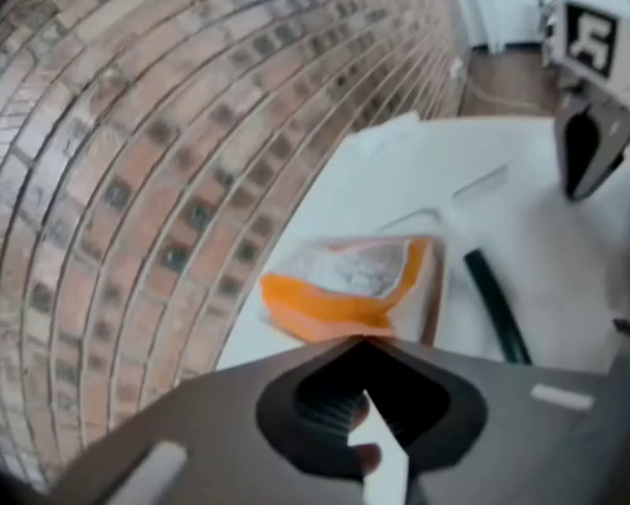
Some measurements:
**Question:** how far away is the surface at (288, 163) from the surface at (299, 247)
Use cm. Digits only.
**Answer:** 16.6

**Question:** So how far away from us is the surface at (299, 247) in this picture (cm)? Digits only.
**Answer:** 32.0

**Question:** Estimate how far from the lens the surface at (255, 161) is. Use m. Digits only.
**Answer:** 0.308

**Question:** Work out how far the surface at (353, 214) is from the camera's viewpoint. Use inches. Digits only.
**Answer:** 10.9

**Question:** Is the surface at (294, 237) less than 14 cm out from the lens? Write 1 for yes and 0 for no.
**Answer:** 0

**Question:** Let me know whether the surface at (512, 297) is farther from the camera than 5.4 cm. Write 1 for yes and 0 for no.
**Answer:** 1

